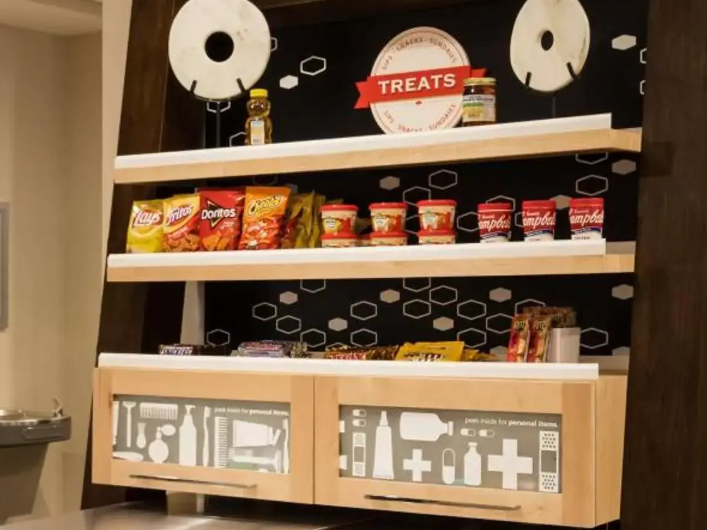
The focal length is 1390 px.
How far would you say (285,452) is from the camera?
3343mm

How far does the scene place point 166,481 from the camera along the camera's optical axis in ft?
11.6

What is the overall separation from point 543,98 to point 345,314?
0.80m

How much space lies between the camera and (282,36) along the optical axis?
391 centimetres

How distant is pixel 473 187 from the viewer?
3566 mm

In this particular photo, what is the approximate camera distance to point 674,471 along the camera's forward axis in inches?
114

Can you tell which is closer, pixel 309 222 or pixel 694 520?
pixel 694 520

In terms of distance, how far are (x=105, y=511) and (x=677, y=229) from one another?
1689 millimetres

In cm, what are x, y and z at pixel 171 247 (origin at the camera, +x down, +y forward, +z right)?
(-5, 369, -48)

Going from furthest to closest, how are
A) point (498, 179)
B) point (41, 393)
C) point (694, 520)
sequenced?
point (41, 393), point (498, 179), point (694, 520)

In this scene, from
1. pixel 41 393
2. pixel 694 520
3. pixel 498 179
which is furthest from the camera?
pixel 41 393

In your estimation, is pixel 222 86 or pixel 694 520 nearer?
pixel 694 520

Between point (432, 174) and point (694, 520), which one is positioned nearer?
point (694, 520)

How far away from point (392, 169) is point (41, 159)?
413 cm

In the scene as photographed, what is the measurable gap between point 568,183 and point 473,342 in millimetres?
472

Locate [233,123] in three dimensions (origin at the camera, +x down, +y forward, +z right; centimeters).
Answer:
(-40, 401, -34)

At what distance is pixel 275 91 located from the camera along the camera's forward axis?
3.92m

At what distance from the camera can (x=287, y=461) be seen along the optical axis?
10.9 ft

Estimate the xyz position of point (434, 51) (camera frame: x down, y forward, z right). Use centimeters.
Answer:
(-55, 359, 21)

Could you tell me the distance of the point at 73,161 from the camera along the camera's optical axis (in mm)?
7549

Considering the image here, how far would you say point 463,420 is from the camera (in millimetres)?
3085

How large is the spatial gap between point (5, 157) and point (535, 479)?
488 cm

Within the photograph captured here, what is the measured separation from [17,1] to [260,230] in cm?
353
